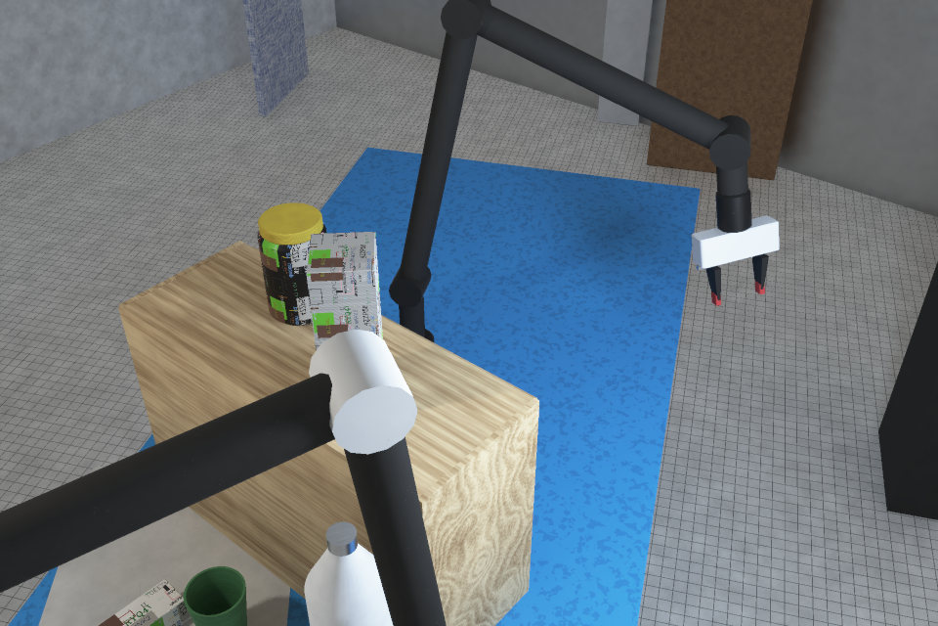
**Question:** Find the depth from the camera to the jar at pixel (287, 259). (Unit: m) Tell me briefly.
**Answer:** Approximately 1.10 m.

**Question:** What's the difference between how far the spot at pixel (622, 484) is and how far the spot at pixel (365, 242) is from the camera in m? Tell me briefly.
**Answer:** by 0.44 m

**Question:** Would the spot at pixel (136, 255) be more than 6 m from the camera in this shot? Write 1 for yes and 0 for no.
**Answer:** 0

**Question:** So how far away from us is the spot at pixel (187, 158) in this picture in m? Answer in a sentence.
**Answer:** The spot at pixel (187, 158) sits about 3.81 m away.

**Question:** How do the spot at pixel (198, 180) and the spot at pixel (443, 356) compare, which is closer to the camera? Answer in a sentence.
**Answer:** The nearer one is the spot at pixel (443, 356).

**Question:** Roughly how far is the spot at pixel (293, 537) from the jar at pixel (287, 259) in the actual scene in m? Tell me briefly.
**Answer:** Around 0.34 m.

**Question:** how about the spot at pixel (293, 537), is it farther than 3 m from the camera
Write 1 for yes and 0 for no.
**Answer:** 0

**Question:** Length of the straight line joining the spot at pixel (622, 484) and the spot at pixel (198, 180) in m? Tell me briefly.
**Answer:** Best guess: 2.69 m.

